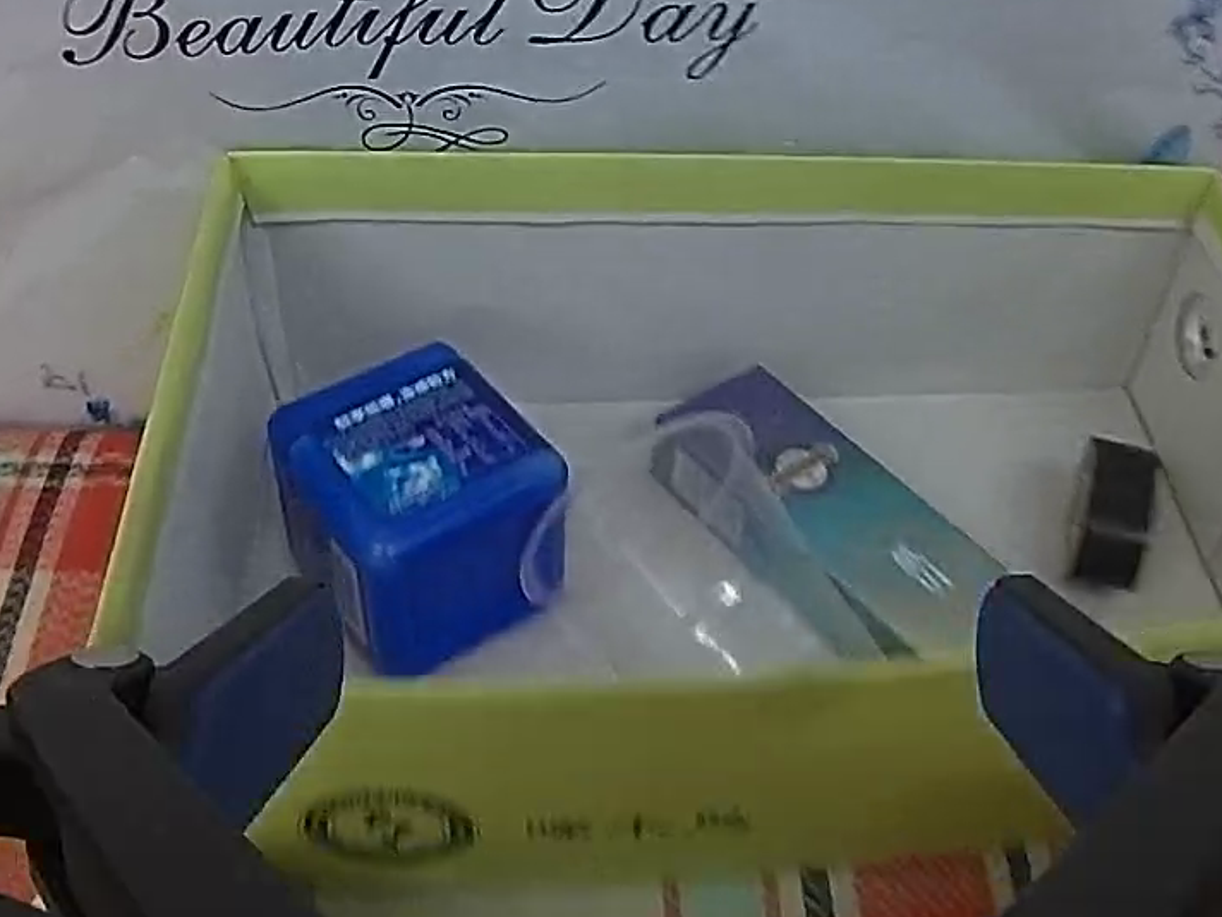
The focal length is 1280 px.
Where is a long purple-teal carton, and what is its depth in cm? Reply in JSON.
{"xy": [828, 516], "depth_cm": 32.4}
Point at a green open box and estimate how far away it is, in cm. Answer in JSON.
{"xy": [814, 771], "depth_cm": 23.2}
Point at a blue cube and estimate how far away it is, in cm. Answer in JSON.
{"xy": [419, 497], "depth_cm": 27.8}
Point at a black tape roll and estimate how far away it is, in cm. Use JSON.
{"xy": [1116, 510], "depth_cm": 32.5}
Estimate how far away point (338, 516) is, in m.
0.27
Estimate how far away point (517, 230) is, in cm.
33.4
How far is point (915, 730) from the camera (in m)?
0.23
